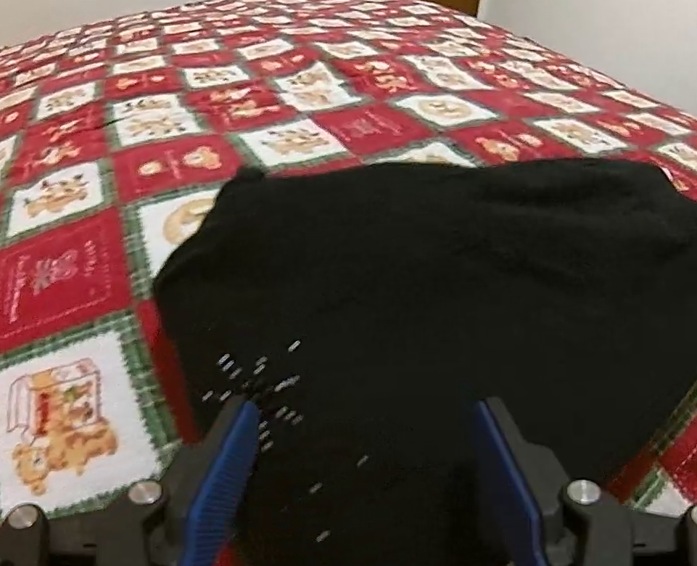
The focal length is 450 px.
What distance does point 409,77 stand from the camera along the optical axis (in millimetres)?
482

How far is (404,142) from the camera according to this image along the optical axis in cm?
34.3

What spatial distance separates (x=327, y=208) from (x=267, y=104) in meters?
0.276

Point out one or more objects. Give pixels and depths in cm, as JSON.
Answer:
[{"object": "quilt", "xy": [35, 204], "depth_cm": 24.5}, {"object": "black pants", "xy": [434, 305], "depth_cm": 15.2}]

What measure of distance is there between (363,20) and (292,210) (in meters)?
0.790

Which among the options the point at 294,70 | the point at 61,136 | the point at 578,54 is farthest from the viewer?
the point at 578,54

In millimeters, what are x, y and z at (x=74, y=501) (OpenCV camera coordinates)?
(-95, 74, 118)

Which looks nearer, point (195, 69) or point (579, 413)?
point (579, 413)

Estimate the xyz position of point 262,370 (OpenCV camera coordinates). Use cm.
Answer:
(-2.7, 2.7, 13.5)

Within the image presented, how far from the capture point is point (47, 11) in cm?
136.9

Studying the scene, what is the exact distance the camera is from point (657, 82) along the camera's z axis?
5.067ft

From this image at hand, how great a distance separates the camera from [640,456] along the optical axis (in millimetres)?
151

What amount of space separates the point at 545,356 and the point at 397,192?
0.296 feet

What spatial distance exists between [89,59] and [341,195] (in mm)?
661

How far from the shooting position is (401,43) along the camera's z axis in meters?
0.624

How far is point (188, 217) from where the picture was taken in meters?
0.240

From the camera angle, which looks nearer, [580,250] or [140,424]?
[140,424]

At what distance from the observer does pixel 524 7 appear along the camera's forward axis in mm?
2123
